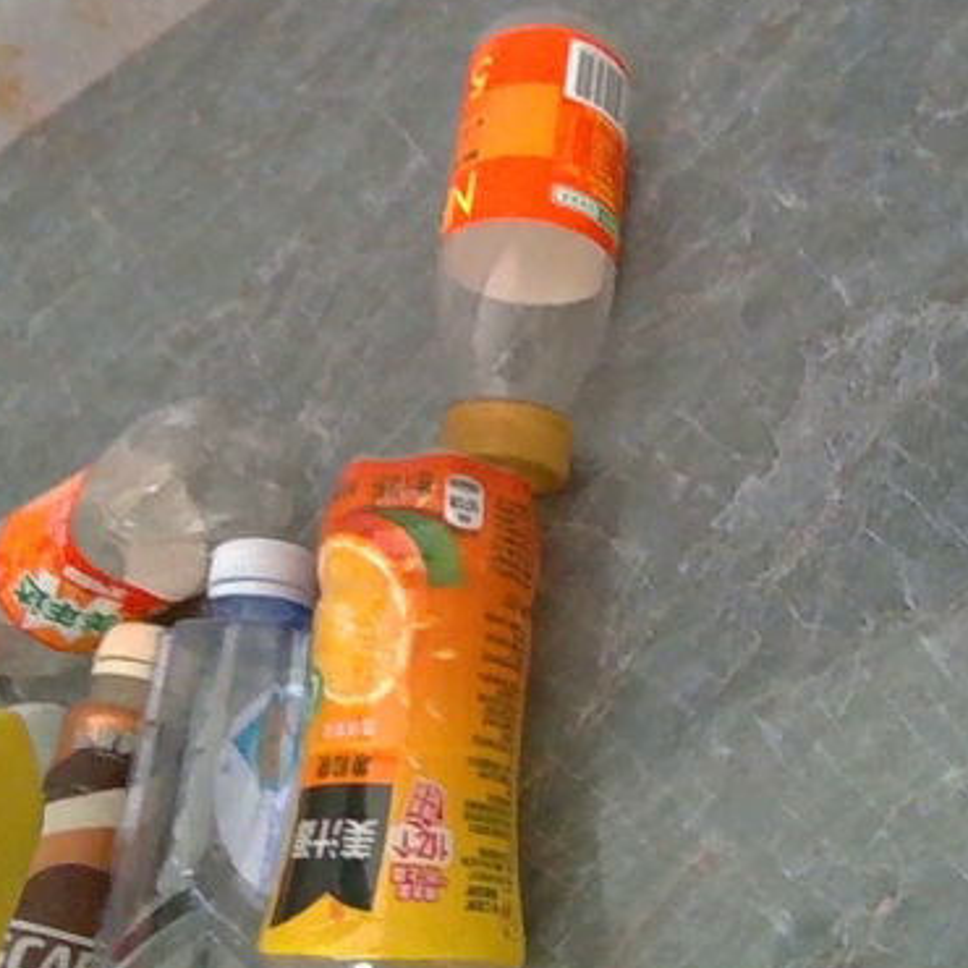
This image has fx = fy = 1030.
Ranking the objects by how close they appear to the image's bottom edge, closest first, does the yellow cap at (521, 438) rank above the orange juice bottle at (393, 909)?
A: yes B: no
B
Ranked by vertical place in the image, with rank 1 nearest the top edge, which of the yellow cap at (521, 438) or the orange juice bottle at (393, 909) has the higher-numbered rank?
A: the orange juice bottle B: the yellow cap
A
